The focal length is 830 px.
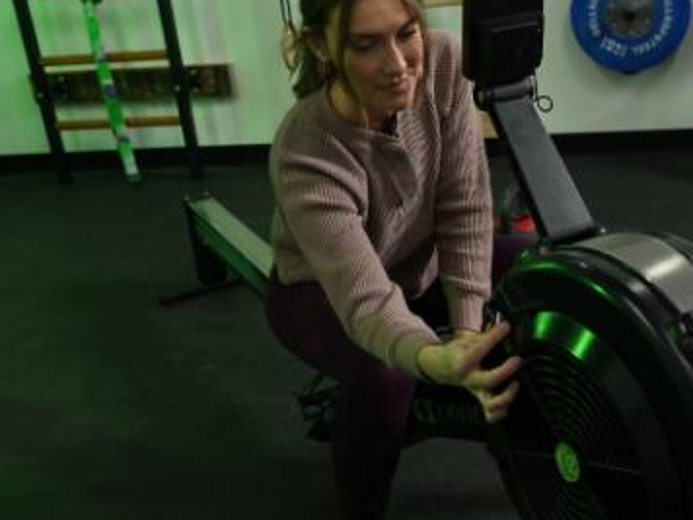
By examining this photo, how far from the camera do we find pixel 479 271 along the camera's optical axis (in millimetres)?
1325

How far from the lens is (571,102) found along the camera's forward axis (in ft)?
11.8

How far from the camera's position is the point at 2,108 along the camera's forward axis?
4.25 meters

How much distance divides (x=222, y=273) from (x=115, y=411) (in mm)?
745

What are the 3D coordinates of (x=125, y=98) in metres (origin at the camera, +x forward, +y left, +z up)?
(4.12, 1.01, 0.75)

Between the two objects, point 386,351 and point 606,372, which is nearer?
point 606,372

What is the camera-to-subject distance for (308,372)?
2.13 metres

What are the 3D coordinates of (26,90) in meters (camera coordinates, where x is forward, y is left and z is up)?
(4.20, 1.48, 0.79)

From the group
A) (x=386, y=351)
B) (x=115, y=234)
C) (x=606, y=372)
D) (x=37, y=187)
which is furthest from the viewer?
(x=37, y=187)

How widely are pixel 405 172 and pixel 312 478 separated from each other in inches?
30.1

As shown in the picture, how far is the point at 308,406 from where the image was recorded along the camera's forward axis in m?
1.80

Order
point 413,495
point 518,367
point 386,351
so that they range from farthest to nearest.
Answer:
point 413,495
point 386,351
point 518,367

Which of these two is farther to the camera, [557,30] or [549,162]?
[557,30]

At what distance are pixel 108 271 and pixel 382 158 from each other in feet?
6.47

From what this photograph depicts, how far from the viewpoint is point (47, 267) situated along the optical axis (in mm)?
3079

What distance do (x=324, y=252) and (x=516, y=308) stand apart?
1.15 feet

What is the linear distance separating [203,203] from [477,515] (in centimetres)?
135

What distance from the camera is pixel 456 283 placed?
1322 millimetres

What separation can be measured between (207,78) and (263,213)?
91 centimetres

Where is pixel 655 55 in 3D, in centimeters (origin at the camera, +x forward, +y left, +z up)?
(329, -125, 83)

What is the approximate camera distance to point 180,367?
2.24 meters

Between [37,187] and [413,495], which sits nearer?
[413,495]

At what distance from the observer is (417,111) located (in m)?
1.24
